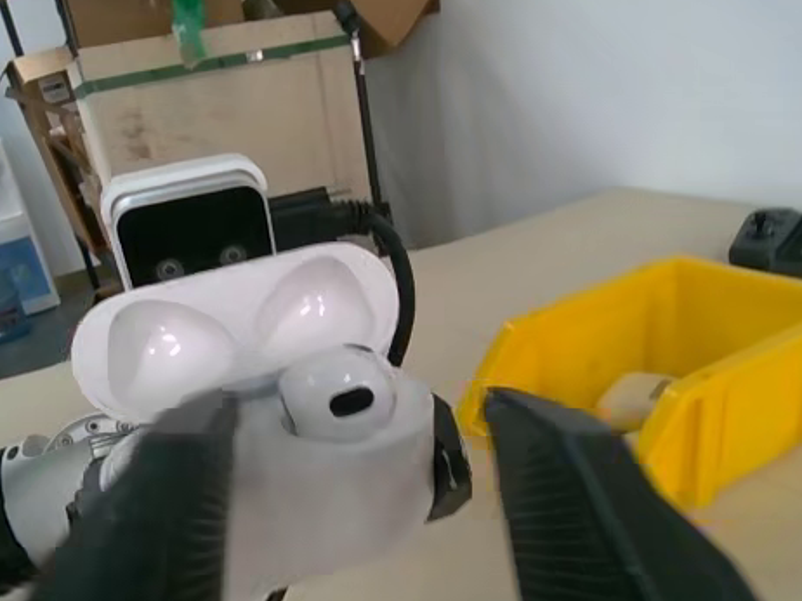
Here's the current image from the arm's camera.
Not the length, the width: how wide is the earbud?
18 mm.
